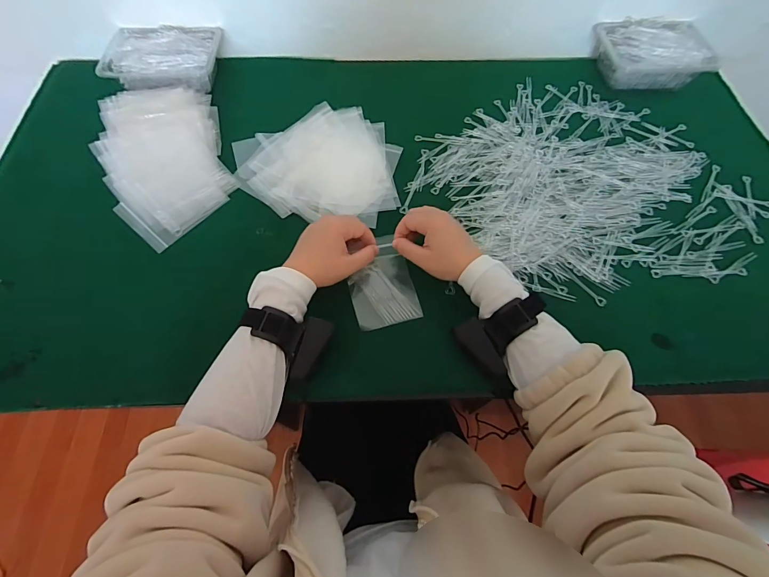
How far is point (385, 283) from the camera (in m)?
0.464
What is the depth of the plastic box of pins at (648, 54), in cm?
64.4
